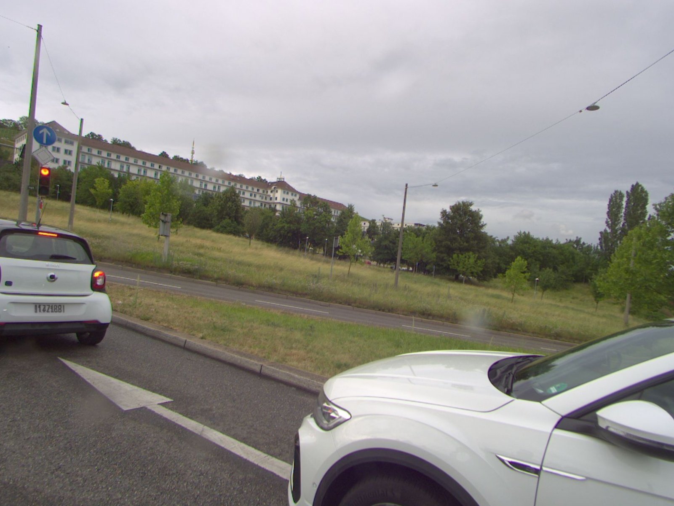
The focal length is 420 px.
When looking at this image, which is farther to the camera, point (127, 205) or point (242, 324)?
point (127, 205)

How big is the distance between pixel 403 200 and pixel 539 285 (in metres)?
40.8

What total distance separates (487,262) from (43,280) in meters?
75.1

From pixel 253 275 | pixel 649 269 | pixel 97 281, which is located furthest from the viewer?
pixel 649 269

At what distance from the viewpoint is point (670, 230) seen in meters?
27.5

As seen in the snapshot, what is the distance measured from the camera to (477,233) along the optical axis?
76590 mm

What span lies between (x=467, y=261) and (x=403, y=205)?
95.3 ft

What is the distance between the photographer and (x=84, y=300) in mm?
5280

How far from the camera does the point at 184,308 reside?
10.2 meters

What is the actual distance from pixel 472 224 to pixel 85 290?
75597mm

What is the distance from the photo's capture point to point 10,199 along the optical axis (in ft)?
213

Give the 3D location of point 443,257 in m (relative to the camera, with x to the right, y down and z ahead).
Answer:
(19.24, 0.78, 74.91)

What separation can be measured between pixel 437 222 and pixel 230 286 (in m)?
62.7

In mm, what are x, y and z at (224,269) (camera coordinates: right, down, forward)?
(-6055, 866, 22487)

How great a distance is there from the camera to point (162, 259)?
21.5 meters

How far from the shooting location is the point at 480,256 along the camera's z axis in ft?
242

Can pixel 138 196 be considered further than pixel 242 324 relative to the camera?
Yes

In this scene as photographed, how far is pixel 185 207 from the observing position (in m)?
60.5

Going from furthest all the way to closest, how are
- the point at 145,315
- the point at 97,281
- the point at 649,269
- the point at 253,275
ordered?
the point at 649,269, the point at 253,275, the point at 145,315, the point at 97,281

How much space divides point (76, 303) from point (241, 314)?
216 inches

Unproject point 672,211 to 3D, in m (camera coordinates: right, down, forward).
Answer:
(21.23, -2.49, 26.31)

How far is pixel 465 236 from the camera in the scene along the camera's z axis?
245ft

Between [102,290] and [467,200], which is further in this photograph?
[467,200]
